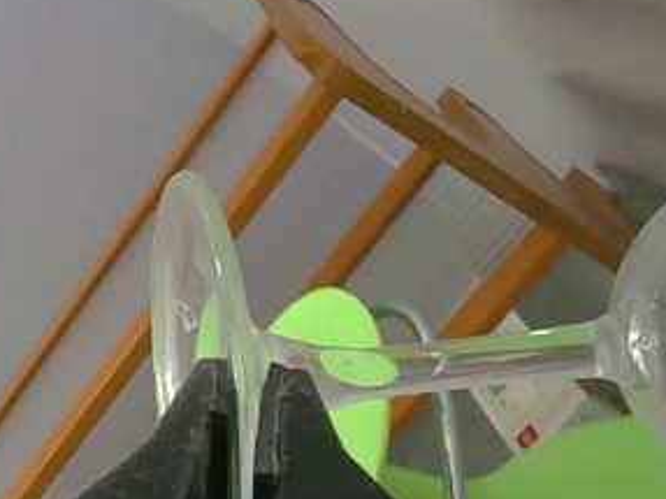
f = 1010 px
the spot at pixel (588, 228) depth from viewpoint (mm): 454
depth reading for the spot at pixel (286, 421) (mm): 113
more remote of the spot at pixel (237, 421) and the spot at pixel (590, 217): spot at pixel (590, 217)
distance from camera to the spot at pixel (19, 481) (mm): 458
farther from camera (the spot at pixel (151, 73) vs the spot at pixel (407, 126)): spot at pixel (151, 73)
